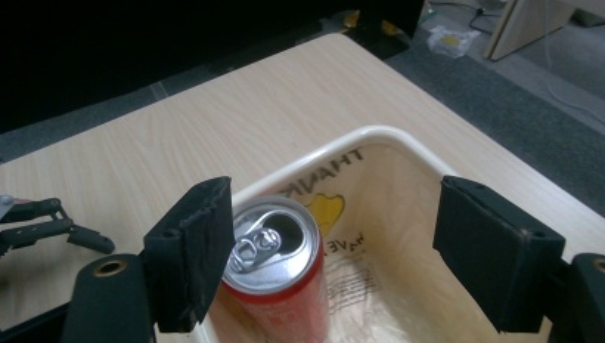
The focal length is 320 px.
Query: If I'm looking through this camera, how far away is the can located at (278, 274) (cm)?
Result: The z-distance from the camera to the can located at (278, 274) is 15.2 cm.
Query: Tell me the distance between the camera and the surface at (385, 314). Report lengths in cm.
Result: From where the picture was taken, the surface at (385, 314) is about 27.4 cm away.
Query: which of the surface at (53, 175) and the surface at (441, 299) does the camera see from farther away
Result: Of the surface at (53, 175) and the surface at (441, 299), the one with the larger depth is the surface at (53, 175).
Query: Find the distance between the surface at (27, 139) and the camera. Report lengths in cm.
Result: The photo places the surface at (27, 139) at a depth of 131.7 cm.
